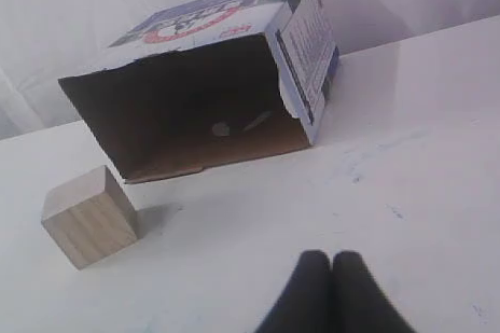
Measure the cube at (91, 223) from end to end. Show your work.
Physical size: about 8.5 cm
Endpoints: (70, 180), (108, 256)
Size in the image = sqrt((108 - 70)^2 + (256 - 180)^2) = 85 px
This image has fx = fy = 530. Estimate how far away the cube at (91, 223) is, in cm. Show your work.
Depth = focal length * physical size / size in the image = 530 * 8.5 / 85 = 53.0 cm
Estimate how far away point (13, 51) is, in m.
0.928
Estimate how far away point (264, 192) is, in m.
0.512
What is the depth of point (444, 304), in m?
0.336
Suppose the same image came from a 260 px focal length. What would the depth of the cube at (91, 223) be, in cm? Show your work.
Depth = focal length * physical size / size in the image = 260 * 8.5 / 85 = 26.0 cm
